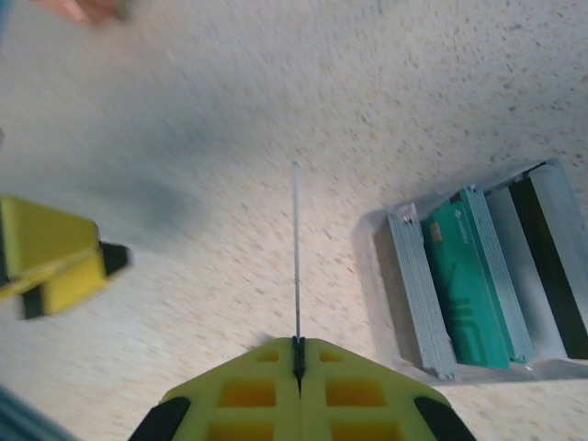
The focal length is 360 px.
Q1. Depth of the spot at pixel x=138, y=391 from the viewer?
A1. ~32.8 cm

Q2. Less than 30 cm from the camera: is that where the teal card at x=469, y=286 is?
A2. Yes

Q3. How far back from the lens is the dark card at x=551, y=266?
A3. ~16.5 cm

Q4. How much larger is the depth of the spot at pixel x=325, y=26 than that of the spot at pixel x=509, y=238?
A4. ~13.4 cm

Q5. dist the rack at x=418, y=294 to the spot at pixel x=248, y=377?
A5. ~14.3 cm

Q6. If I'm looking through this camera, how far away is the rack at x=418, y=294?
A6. ~19.2 cm

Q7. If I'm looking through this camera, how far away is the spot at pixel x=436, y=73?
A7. ~26.6 cm

